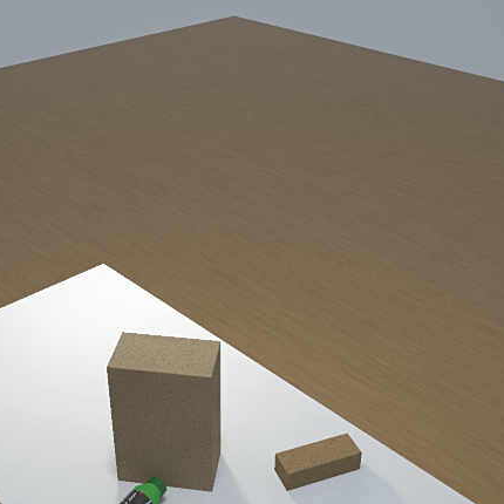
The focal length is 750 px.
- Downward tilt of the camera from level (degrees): 30 degrees
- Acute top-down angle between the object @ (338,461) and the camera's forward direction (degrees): 67 degrees
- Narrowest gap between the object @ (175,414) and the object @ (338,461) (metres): 0.087 meters
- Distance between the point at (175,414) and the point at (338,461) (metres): 0.267 meters
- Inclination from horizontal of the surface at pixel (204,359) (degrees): 0 degrees
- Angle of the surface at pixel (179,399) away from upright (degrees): 0 degrees
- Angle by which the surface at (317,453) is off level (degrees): 0 degrees
